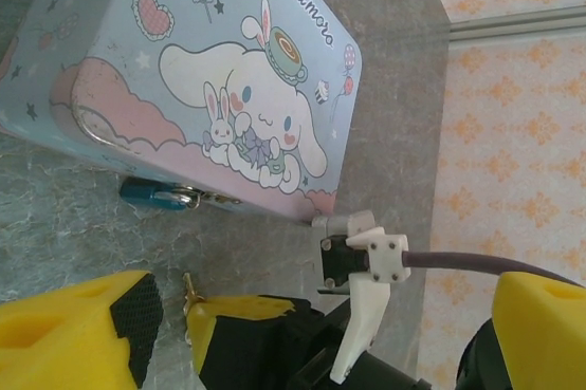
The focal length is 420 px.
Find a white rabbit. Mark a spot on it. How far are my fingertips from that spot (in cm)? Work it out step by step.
Where the fingertips would meet: pixel (324, 291), depth ≈ 9.4 cm
White rabbit: pixel (220, 136), depth ≈ 18.1 cm
Ahead = object depth - fingertip depth = 18.1 - 9.4 = 8.7 cm
Right of the fingertips ≈ -4.4 cm
Down from the fingertips ≈ -3.5 cm
Total distance = √(ahead² + right² + down²) = √(8.7² + (-4.4)² + (-3.5)²) = 10.4 cm
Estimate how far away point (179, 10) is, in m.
0.161
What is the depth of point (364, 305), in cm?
20.0
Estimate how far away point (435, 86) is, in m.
0.703
